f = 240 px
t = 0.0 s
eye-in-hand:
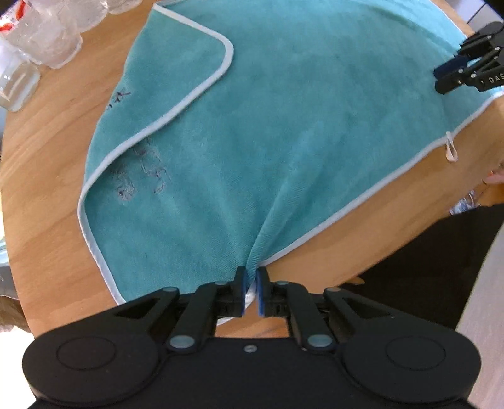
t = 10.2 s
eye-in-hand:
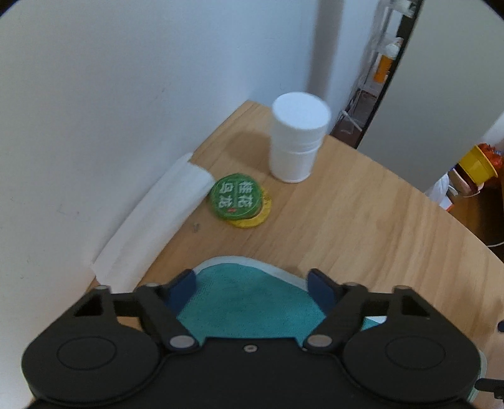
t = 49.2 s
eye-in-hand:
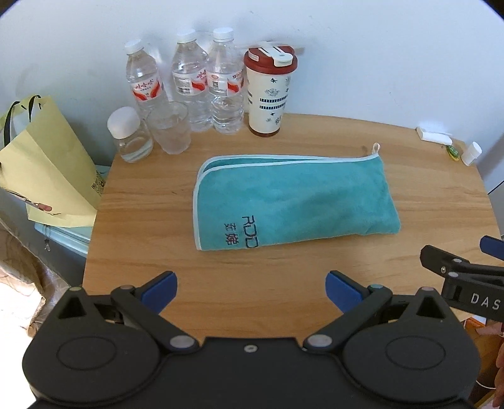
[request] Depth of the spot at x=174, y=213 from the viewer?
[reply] Roughly 394 mm from the viewpoint.
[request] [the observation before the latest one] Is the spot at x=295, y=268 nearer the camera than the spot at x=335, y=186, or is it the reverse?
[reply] Should be the spot at x=295, y=268.
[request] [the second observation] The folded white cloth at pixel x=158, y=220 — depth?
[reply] 149 mm, roughly.
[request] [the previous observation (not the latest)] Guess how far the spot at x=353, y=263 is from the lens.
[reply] Close to 150 mm.
